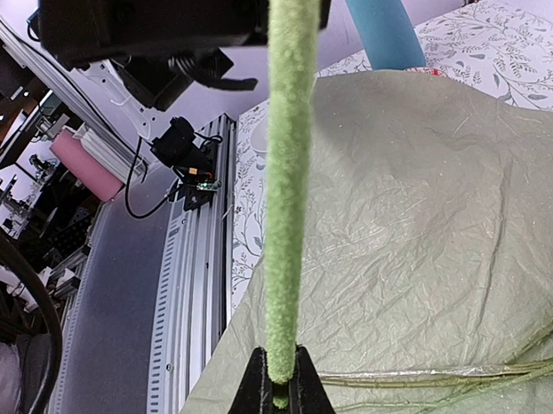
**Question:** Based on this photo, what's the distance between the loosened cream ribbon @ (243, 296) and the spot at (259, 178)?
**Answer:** Not in the image.

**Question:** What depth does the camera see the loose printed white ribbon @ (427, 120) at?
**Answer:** Loose printed white ribbon not found.

